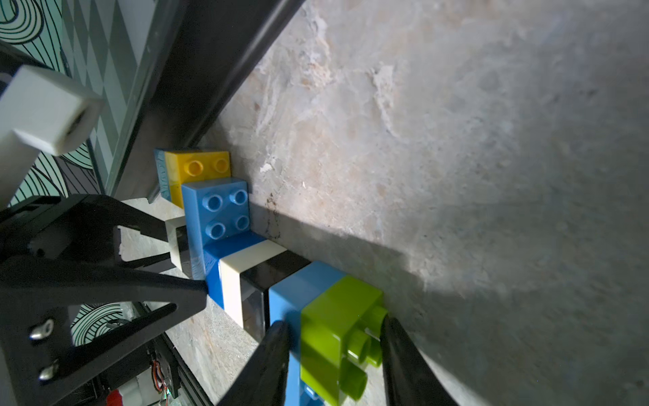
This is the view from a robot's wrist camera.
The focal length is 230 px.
I need to center on the blue brick at x=160, y=173. Shift left or right?

Left.

In 3D, how far are the fingertips from the lime-green brick at x=327, y=337? No need to be exact. Say it as you would aloud.

One centimetre.

How far to go forward till I'm level with the blue brick at x=160, y=173? No need to be exact. Say it as you would aloud.

Nine centimetres.

Up or down, in the image from the gripper's camera, to point the fingers at the blue brick at x=160, y=173?

Up.

